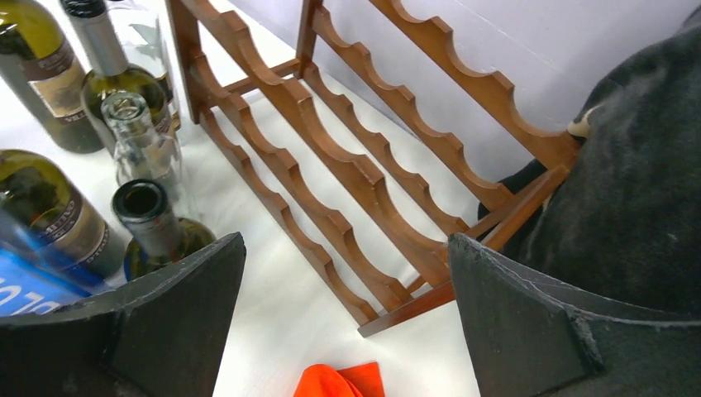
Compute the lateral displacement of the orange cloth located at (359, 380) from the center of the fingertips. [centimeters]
Centering the tool tip on the orange cloth located at (359, 380) calls for a sideways translation of 1.5 cm right.
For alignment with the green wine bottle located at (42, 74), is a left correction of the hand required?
Yes.
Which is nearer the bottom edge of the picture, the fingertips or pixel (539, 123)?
The fingertips are nearer the bottom of the picture than pixel (539, 123).
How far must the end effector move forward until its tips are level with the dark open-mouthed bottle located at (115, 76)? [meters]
Only counting the approach direction, the dark open-mouthed bottle located at (115, 76) is forward of the fingertip plane by 0.205 m.
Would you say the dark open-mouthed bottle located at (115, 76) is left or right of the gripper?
With respect to the fingers, the dark open-mouthed bottle located at (115, 76) is located on the left.
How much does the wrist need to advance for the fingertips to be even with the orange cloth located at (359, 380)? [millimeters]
Ignoring sideways offset, the orange cloth located at (359, 380) is ahead of the fingertips along the gripper's axis by 26 mm.
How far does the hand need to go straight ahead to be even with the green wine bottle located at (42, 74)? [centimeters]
Depth-wise, along the approach, the green wine bottle located at (42, 74) lies in front of the fingers by 26.0 cm.
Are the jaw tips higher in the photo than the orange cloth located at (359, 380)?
Yes.
